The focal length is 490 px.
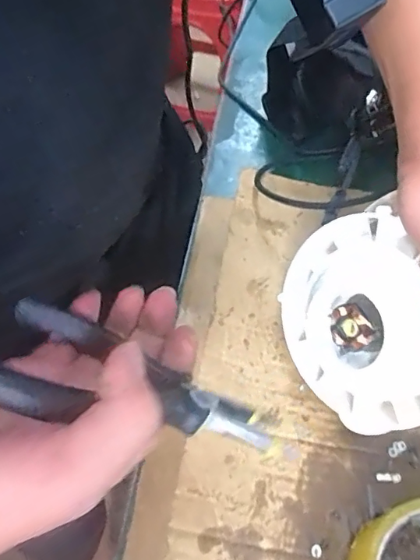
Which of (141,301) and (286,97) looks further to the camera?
(286,97)

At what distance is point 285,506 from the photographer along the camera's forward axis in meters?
0.31

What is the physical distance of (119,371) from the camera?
0.17m

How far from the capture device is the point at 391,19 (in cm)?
24.1

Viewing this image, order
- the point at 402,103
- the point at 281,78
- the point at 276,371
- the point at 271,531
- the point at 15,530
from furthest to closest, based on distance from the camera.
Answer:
the point at 281,78 > the point at 276,371 > the point at 271,531 > the point at 402,103 > the point at 15,530

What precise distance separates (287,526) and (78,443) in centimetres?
19.8

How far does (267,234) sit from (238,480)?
205mm

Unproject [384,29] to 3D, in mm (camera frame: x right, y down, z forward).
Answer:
(87, -124, 247)

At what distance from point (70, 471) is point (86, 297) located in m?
0.12

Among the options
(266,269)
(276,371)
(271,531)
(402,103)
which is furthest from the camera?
(266,269)

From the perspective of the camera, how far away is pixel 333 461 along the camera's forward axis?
0.33 metres

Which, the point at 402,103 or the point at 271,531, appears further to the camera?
the point at 271,531

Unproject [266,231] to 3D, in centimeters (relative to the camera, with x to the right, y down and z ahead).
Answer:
(5.0, -4.1, 42.7)

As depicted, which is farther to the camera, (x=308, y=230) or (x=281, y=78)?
(x=281, y=78)

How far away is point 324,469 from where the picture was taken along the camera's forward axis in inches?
12.69

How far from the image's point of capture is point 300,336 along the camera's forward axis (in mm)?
336

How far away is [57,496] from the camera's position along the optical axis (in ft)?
0.49

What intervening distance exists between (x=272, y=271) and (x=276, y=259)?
1.2cm

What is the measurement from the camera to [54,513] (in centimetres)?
14.9

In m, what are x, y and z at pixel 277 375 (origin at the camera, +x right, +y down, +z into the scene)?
(0.050, 0.071, 0.359)

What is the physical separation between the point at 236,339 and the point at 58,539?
50.3 cm

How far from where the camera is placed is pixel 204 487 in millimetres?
308

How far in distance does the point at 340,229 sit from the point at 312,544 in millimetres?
199
